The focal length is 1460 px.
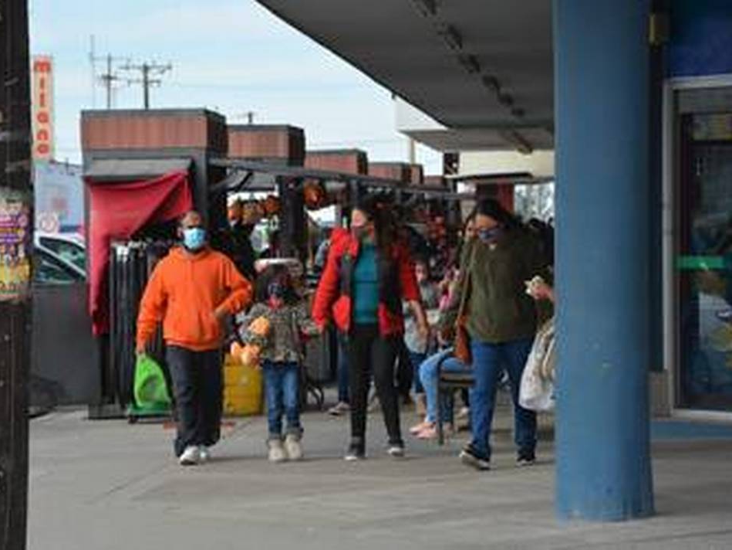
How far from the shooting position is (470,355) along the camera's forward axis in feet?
34.5

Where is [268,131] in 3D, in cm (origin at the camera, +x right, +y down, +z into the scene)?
(-128, -189, 1931)

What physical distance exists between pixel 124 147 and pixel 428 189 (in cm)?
1325

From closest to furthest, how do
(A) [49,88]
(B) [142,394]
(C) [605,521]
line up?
(C) [605,521] < (B) [142,394] < (A) [49,88]

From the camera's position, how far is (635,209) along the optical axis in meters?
7.99

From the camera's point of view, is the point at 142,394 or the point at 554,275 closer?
the point at 554,275

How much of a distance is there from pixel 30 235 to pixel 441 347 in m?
7.26

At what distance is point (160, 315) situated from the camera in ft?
35.7

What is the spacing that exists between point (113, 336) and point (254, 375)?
1.37 m

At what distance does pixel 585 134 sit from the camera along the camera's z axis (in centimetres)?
799

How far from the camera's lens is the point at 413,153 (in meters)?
65.1

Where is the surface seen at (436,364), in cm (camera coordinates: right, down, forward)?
(53, 68, 1108)

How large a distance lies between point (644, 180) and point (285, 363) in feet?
12.2

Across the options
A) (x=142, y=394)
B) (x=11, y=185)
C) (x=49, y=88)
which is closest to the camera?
(x=11, y=185)

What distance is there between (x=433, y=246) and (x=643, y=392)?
1429 cm

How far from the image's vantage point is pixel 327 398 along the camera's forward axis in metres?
15.6

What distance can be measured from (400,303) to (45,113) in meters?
13.4

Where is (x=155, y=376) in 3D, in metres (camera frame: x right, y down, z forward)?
(-1.81, 0.87, 12.55)

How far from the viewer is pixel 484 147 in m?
38.7

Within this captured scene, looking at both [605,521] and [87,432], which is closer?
[605,521]

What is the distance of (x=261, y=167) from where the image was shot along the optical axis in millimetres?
14057

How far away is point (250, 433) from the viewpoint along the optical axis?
12.5 metres

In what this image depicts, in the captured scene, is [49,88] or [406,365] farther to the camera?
[49,88]
